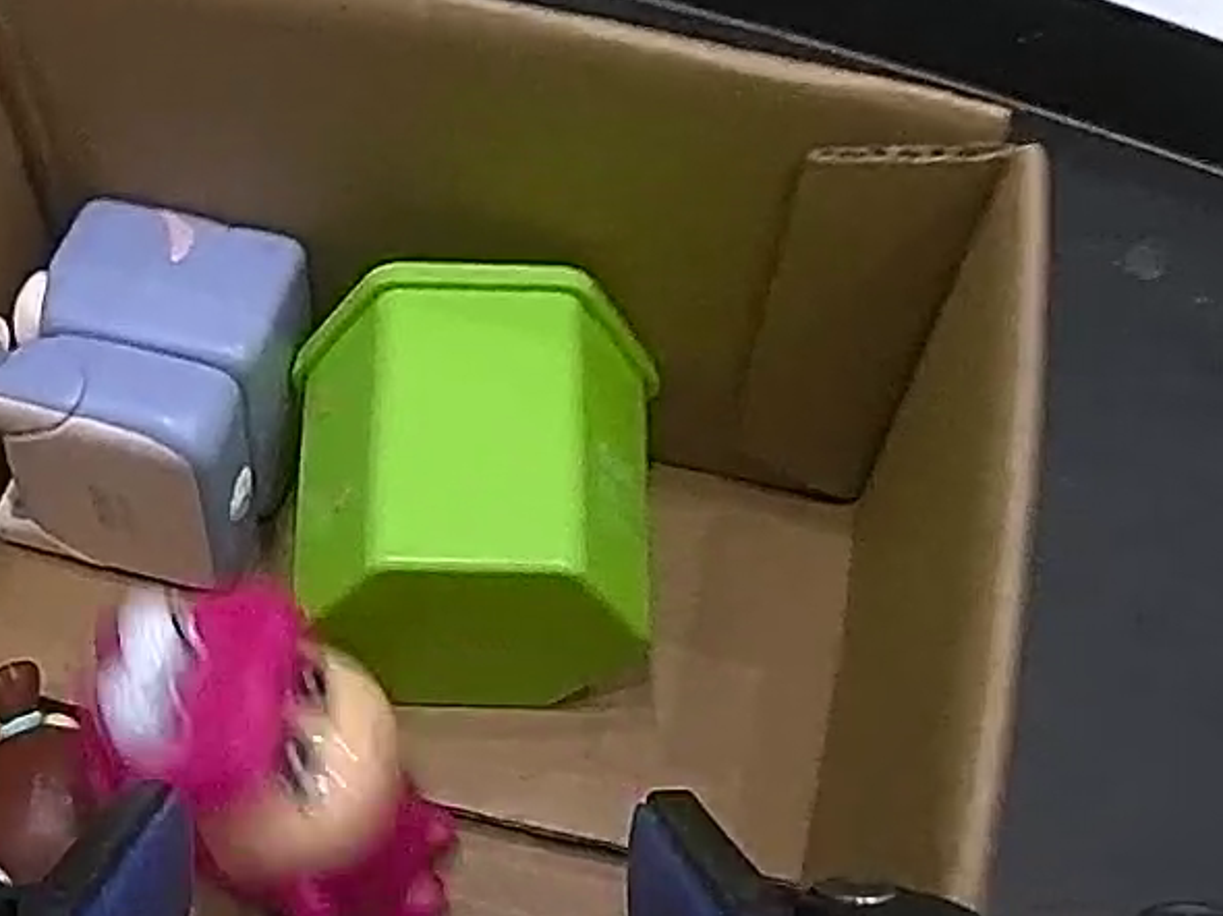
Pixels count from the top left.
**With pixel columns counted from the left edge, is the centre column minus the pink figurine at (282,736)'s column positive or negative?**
positive

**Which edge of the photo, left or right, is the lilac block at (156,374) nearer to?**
left

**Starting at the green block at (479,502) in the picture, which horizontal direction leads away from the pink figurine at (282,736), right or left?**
right

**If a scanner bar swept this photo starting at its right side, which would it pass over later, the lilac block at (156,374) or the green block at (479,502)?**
the lilac block

